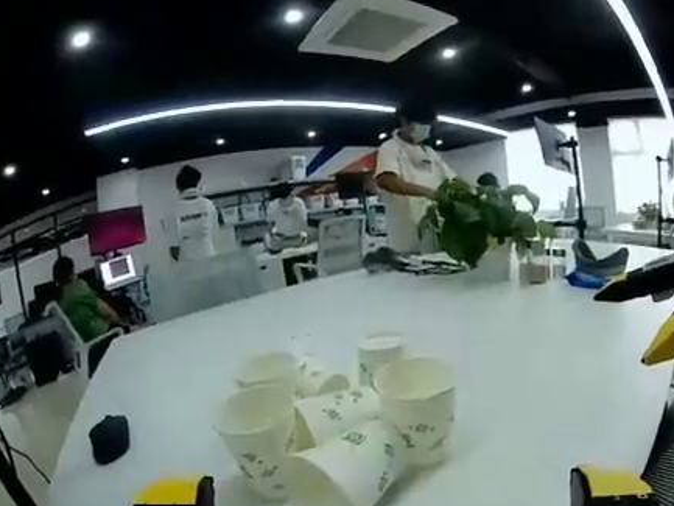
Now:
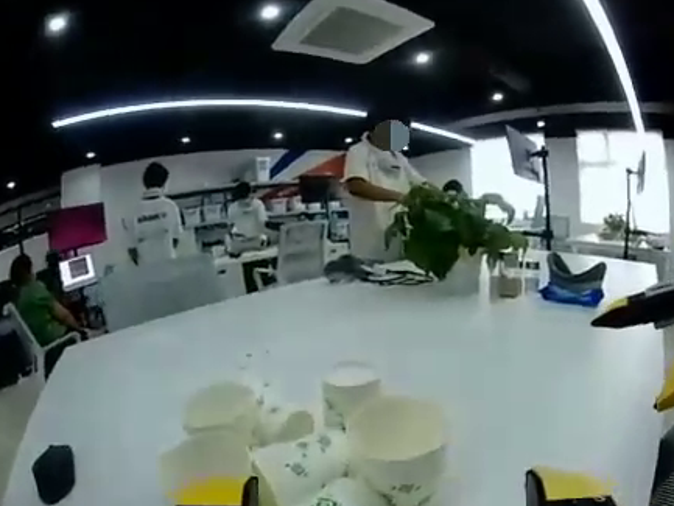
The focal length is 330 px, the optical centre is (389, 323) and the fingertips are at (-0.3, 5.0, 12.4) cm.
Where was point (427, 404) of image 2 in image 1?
[445, 361]
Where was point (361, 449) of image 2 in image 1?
[385, 393]
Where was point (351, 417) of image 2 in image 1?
[378, 372]
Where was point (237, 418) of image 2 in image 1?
[283, 376]
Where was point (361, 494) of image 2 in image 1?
[384, 431]
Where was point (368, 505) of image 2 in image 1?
[389, 439]
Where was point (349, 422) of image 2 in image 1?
[377, 378]
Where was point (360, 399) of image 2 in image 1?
[388, 359]
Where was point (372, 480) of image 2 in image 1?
[395, 422]
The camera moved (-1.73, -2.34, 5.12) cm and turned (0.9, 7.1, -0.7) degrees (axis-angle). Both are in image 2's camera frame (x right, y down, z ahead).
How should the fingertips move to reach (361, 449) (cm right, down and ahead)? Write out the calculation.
Match in image 1: (385, 393)
Lens distortion: too large to triangulate
Depth by eye ≈ 20.5 cm
Right of the camera ≈ -1.8 cm
Down from the camera ≈ 8.3 cm
Offset = (right, down, depth) - fingertips = (-1.8, 8.3, 20.5) - (-0.3, 5.0, 12.4) = (-1.5, 3.3, 8.1) cm
Between the fingers? no
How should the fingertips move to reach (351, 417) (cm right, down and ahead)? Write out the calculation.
Match in image 1: (378, 372)
Lens distortion: too large to triangulate
Depth by eye ≈ 23.4 cm
Right of the camera ≈ -2.8 cm
Down from the camera ≈ 6.9 cm
Offset = (right, down, depth) - fingertips = (-2.8, 6.9, 23.4) - (-0.3, 5.0, 12.4) = (-2.5, 1.9, 11.0) cm
Between the fingers? no
